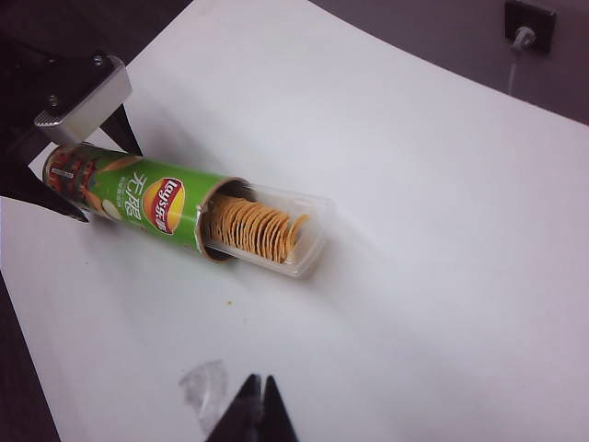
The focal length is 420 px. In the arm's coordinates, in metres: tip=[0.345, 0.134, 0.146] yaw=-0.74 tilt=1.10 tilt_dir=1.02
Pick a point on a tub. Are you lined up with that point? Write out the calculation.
Tub: at (139, 203)
Where the gripper would land, going straight down: (395, 433)
Offset right in the picture: about -0.173 m
Offset up in the picture: about 0.154 m
Picture right, in the arm's axes = (cos(yaw), sin(yaw)) = (cos(-0.74), sin(-0.74)) = (0.738, -0.674)
Picture up, in the arm's axes = (-sin(yaw), cos(yaw)) = (0.674, 0.738)
Move = offset right * picture right + offset up * picture up = -0.173 * (0.738, -0.674) + 0.154 * (0.674, 0.738) = (-0.024, 0.230) m
Target = tip + move = (0.345, 0.134) + (-0.024, 0.230) = (0.321, 0.364) m
Distance to move = sqrt((-0.024)^2 + 0.230^2) = 0.231 m
Lined up (within 0.02 m)? 0.231 >= 0.02, so no
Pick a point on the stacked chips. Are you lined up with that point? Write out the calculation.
Stacked chips: at (252, 226)
Where the gripper would land, going straight down: (395, 433)
Offset right in the picture: about -0.079 m
Offset up in the picture: about 0.125 m
Picture right, in the arm's axes = (cos(yaw), sin(yaw)) = (cos(-0.74), sin(-0.74)) = (0.738, -0.674)
Picture up, in the arm's axes = (-sin(yaw), cos(yaw)) = (0.674, 0.738)
Move = offset right * picture right + offset up * picture up = -0.079 * (0.738, -0.674) + 0.125 * (0.674, 0.738) = (0.026, 0.145) m
Target = tip + move = (0.345, 0.134) + (0.026, 0.145) = (0.371, 0.279) m
Distance to move = sqrt(0.026^2 + 0.145^2) = 0.147 m
Lined up (within 0.02 m)? 0.147 >= 0.02, so no
